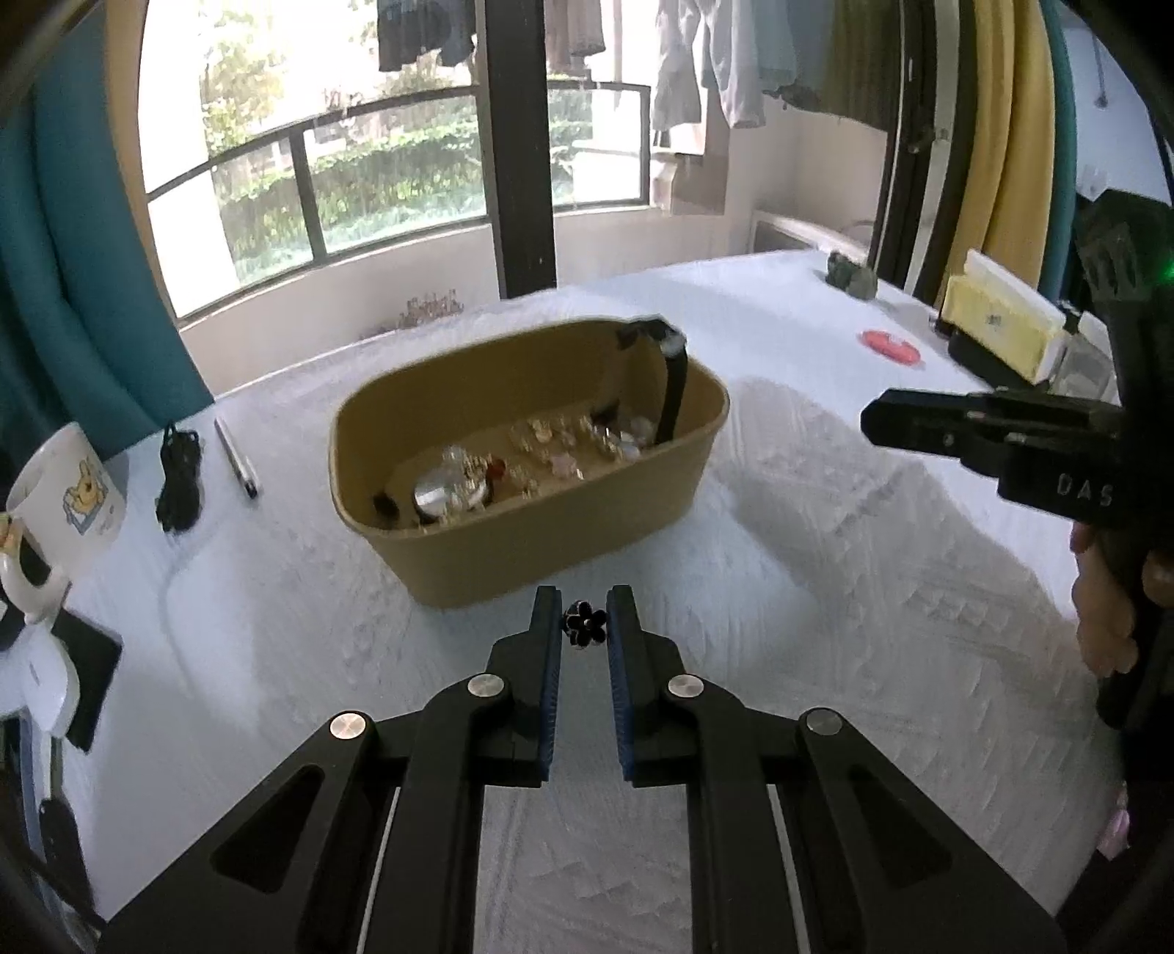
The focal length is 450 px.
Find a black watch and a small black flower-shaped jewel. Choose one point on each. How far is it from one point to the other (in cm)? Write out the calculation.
Black watch: at (672, 382), depth ≈ 18.4 cm
Small black flower-shaped jewel: at (585, 624), depth ≈ 12.1 cm
Gap across the image ≈ 8.9 cm
Depth gap = 18.4 - 12.1 = 6.3 cm
Distance = √(gap across the image² + depth gap²) = √(8.9² + 6.3²) = 10.9 cm
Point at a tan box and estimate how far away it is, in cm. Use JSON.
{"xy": [514, 544], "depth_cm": 15.6}
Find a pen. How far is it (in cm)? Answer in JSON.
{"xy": [237, 459], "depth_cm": 24.0}
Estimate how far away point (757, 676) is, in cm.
14.7
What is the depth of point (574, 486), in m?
0.146
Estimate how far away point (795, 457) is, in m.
0.229
